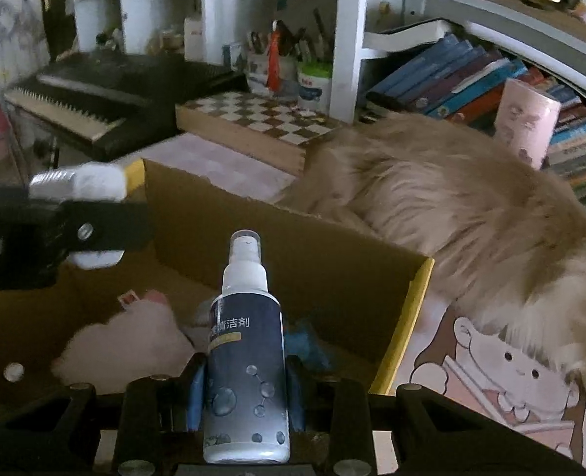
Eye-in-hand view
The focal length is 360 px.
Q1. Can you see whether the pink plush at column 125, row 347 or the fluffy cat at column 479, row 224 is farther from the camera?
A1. The fluffy cat

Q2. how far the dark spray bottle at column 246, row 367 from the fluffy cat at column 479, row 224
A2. 12.6in

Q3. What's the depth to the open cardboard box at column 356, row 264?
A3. 9.2in

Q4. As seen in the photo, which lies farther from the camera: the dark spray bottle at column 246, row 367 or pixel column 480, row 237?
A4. Pixel column 480, row 237

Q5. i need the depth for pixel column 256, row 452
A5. 3.6in

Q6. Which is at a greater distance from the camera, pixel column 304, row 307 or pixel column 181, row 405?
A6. Pixel column 304, row 307

